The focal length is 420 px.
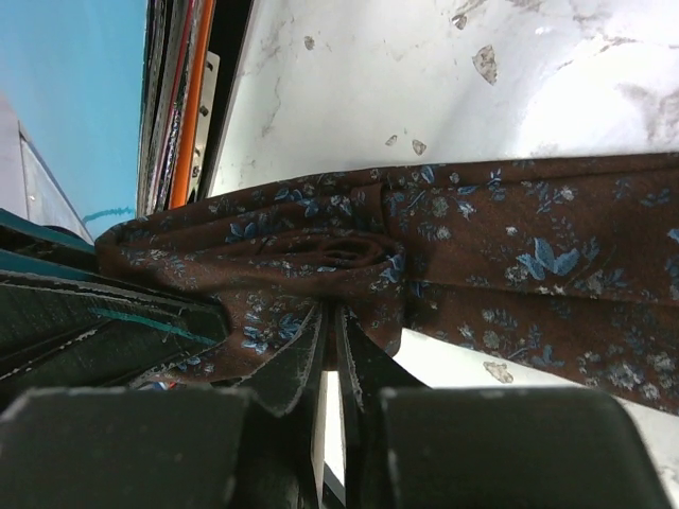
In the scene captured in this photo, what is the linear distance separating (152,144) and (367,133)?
0.362 feet

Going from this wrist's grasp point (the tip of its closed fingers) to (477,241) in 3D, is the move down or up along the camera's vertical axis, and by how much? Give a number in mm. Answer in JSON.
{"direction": "up", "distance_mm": 25}

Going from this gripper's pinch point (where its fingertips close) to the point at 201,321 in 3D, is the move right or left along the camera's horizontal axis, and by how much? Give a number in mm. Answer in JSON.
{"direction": "left", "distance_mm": 44}

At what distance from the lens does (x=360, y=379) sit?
0.08 metres

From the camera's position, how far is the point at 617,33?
0.10m

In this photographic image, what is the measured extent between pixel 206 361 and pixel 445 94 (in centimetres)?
12.3

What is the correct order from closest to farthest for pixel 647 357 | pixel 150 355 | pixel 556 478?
pixel 556 478 → pixel 647 357 → pixel 150 355

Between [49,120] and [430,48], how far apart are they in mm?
281

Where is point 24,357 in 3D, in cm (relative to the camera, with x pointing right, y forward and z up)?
(-8.8, 11.5, -2.9)

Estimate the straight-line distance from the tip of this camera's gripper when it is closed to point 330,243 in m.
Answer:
0.03

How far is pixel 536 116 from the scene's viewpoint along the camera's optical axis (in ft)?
0.39

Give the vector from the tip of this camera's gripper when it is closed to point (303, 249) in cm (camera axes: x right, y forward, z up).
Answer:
(-1.0, 0.1, 2.3)

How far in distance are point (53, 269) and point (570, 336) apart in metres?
0.15

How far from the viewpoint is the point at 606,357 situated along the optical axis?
117 mm

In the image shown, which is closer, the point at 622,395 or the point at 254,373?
the point at 254,373

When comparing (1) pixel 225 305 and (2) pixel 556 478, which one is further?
(1) pixel 225 305

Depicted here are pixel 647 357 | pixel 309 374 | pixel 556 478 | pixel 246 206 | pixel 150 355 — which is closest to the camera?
pixel 556 478

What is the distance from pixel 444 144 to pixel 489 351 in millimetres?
72

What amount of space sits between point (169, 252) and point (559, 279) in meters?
0.12

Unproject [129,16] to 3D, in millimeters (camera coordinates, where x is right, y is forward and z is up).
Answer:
(-83, 164, 96)

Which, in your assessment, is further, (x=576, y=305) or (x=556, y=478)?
(x=576, y=305)

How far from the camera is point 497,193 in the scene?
0.408 ft

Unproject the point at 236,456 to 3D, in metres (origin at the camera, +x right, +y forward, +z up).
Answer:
(-0.008, 0.030, -0.015)

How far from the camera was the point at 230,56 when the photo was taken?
0.631 feet

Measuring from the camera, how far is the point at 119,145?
21.4 centimetres

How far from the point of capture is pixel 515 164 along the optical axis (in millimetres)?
123

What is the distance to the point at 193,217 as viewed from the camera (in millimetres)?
153
